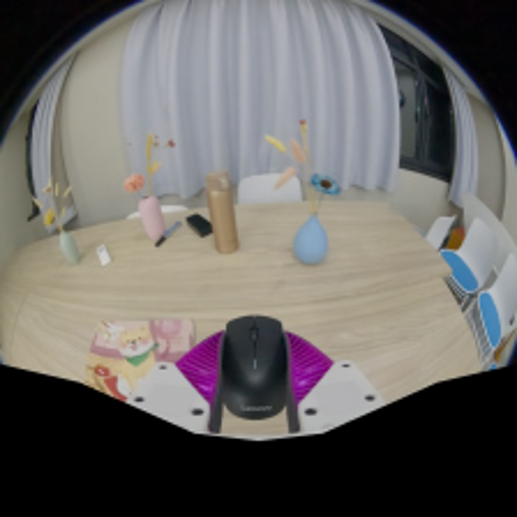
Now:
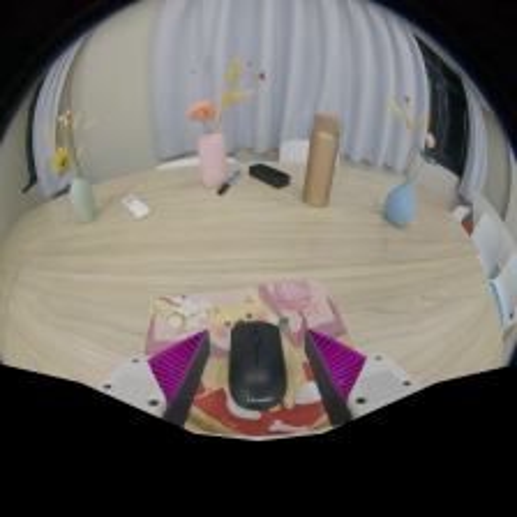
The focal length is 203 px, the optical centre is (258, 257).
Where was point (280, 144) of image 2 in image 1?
[239, 181]
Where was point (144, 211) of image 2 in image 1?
[107, 260]
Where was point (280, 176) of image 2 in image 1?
[206, 225]
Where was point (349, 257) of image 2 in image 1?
[228, 301]
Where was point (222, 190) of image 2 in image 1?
[159, 242]
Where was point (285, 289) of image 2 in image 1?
[165, 324]
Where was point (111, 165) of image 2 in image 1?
[101, 205]
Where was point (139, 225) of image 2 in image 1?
[102, 271]
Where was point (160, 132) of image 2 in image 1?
hidden
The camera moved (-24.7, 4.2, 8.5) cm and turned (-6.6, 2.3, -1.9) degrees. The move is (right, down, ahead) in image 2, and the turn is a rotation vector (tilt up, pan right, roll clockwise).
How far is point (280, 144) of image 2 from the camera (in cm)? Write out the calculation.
Match in image 1: (239, 181)
Lens distortion: too large to triangulate
Estimated depth ≈ 94.5 cm
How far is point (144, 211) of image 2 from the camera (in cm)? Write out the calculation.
Match in image 1: (107, 260)
Lens distortion: too large to triangulate
Estimated depth ≈ 41.1 cm
